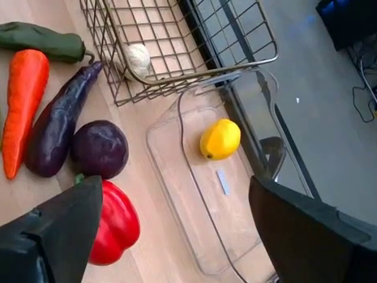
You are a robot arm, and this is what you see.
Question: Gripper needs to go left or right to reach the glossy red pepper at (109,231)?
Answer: left

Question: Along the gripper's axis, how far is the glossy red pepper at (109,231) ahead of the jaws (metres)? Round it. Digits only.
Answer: 0.12

